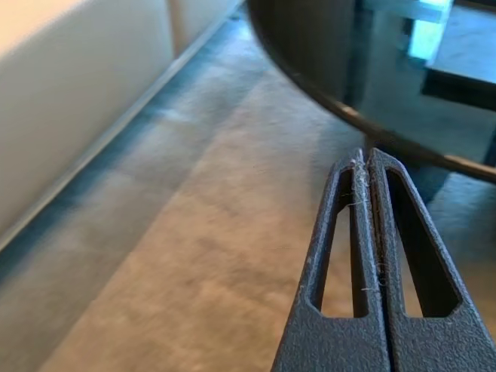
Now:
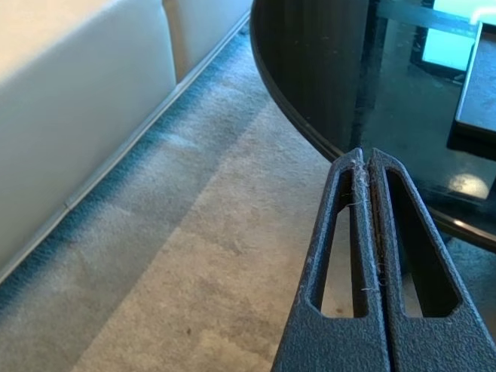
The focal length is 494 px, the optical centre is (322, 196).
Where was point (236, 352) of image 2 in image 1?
[234, 299]
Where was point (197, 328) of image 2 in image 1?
[197, 279]
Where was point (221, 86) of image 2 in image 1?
[214, 66]
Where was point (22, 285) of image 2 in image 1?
[33, 244]
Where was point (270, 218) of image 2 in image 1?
[263, 183]
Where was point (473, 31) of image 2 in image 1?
out of view
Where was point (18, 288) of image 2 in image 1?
[29, 247]
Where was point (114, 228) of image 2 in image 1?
[117, 193]
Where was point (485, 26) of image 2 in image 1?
out of view
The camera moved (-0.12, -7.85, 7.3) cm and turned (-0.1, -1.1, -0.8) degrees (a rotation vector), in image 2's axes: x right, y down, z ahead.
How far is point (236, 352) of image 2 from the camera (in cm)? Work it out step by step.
Match in image 1: (234, 299)
Lens distortion: small
Without the rotation = (234, 299) rotated by (0.1, 1.1, 0.8) degrees = (242, 297)
Shift in y = 297 - 352 = -55 px
Pixels from centre = 297 - 196 = 101 px
Depth = (focal length · move down - pixels from centre · move ahead) / shift = (494 · (-7.85) - 101 · 7.3) / (-55) = (-3877.9 - 737.3) / (-55) = -4615.2 / (-55) = 83.9 cm
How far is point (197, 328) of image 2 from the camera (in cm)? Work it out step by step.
Match in image 1: (197, 279)
Lens distortion: small
Without the rotation = (197, 279) rotated by (0.1, 1.1, 0.8) degrees = (206, 276)
Shift in y = 276 - 328 = -52 px
Pixels from centre = 276 - 196 = 80 px
Depth = (focal length · move down - pixels from centre · move ahead) / shift = (494 · (-7.85) - 80 · 7.3) / (-52) = (-3877.9 - 584) / (-52) = -4461.9 / (-52) = 85.8 cm
